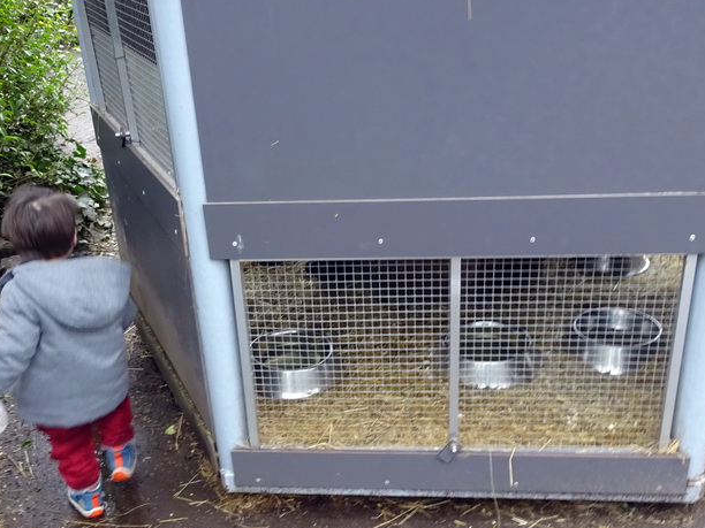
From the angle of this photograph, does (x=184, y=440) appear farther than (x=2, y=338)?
Yes

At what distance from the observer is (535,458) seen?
3.15m

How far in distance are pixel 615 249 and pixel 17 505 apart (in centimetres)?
251

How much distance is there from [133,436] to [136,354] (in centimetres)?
119

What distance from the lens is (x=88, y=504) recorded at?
132 inches

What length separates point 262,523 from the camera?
3301 millimetres

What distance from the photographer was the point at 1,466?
12.3 ft

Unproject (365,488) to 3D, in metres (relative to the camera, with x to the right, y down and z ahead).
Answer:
(0.05, 0.85, 3.26)

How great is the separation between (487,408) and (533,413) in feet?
0.56

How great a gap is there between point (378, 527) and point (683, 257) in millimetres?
1451

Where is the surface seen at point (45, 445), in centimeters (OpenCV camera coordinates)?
(-139, 83, 390)

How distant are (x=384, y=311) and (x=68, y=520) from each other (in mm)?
1515

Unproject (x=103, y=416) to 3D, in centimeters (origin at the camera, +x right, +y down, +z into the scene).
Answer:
(-95, 58, 328)

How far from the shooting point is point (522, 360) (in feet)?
11.2

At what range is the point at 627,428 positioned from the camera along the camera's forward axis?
10.7 feet

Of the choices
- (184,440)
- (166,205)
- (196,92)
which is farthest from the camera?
(184,440)

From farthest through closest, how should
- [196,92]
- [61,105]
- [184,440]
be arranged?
[61,105] → [184,440] → [196,92]

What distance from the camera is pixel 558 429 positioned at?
10.7 ft

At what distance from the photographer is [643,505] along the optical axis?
3.29m

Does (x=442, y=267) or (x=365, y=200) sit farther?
(x=442, y=267)

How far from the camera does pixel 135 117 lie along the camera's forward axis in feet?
12.0

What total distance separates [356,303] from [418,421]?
595 millimetres

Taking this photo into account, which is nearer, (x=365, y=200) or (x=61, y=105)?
(x=365, y=200)
